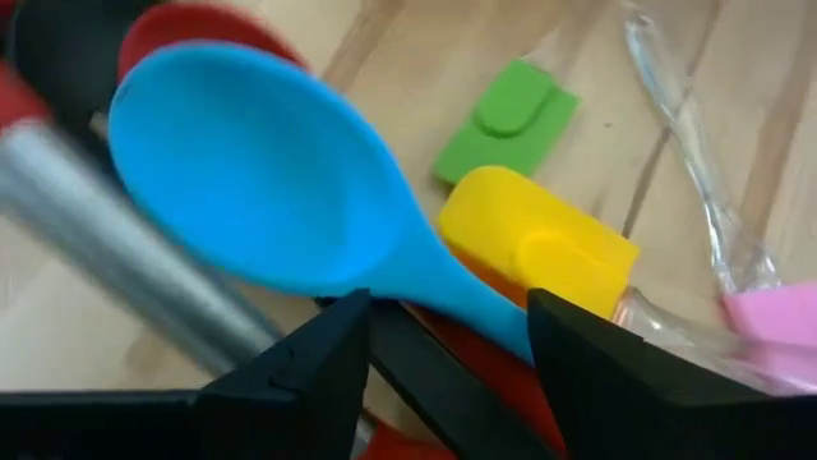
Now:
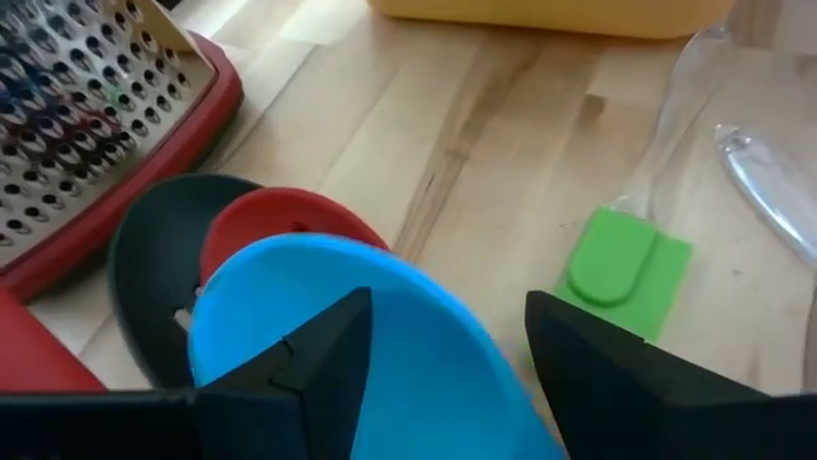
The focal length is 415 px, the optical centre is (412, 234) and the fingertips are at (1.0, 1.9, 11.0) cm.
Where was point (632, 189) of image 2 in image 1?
[544, 47]
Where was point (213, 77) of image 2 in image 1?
out of view
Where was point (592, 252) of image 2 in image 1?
[499, 93]
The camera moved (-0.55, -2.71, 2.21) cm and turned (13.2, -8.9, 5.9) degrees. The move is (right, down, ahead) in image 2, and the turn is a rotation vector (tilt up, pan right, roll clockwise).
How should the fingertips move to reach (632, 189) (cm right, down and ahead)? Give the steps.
In image 1: (544, 47)
Lens distortion: small
With the camera's turn undone = (544, 47) rotated by (-13.2, 8.9, -5.9) degrees = (590, 130)
Parallax in y = 130 - 189 = -59 px
Pixels from centre = 130 - 234 = -104 px
Depth = (focal length * move down - pixels from centre * move ahead) / parallax = (415 * (-2.71) - (-104) * 2.21) / (-59) = (-1124.65 - (-229.84)) / (-59) = -894.81 / (-59) = 15.2 cm
Right of the camera = (x - centre x) * depth / focal length = (632 - 412) * 15.2 / 415 = 8.1 cm
Down from the camera = (y - centre y) * depth / focal length = (189 - 234) * 15.2 / 415 = -1.6 cm
From the fingertips = (right, down, depth) - fingertips = (8.1, -1.6, 15.2) - (1.0, 1.9, 11.0) = (7.1, -3.5, 4.2) cm
If I closed now, would that point be between the fingertips? no
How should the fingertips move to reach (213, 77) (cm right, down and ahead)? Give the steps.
In image 1: out of view, so can't triangulate
Estimated depth ~ 19.4 cm
Right of the camera = (x - centre x) * depth / focal length = (213 - 412) * 19.4 / 415 = -9.3 cm
Down from the camera = (y - centre y) * depth / focal length = (77 - 234) * 19.4 / 415 = -7.3 cm
From the fingertips = (right, down, depth) - fingertips = (-9.3, -7.3, 19.4) - (1.0, 1.9, 11.0) = (-10.3, -9.2, 8.4) cm
If I closed now, would that point be between the fingertips? no
